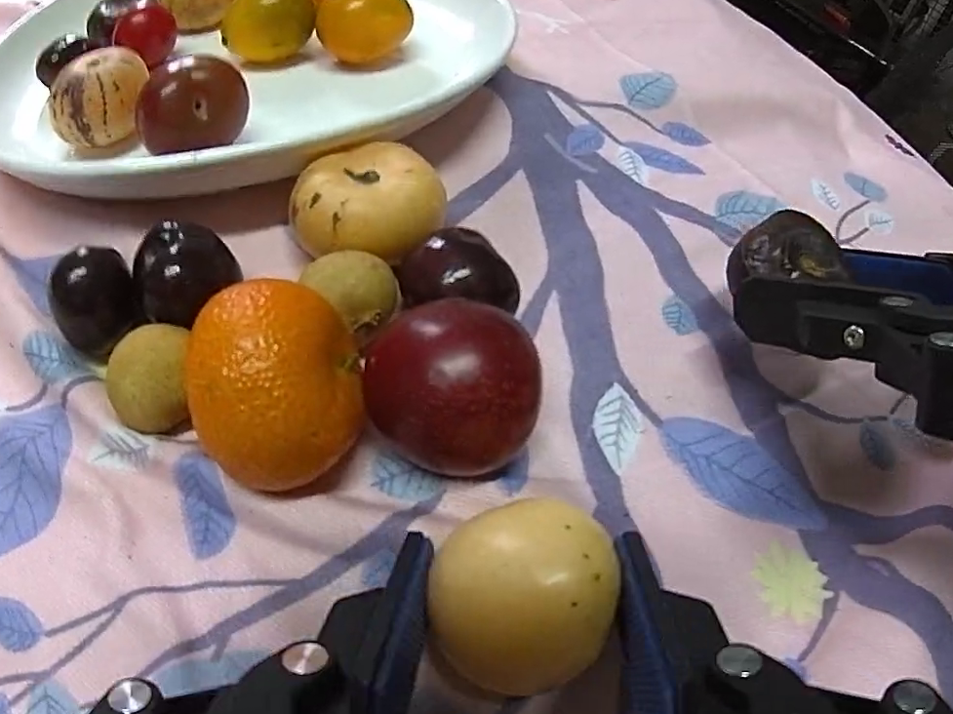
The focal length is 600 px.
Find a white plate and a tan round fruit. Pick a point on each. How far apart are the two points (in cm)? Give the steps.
White plate: at (311, 106), depth ≈ 20.9 cm
Tan round fruit: at (522, 582), depth ≈ 9.7 cm
Difference across the image ≈ 16.8 cm
Depth difference = 20.9 - 9.7 = 11.2 cm
Total distance = √(difference across the image² + depth difference²) = √(16.8² + 11.2²) = 20.2 cm
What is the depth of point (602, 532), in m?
0.109
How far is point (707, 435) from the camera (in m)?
0.169
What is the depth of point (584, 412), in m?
0.164
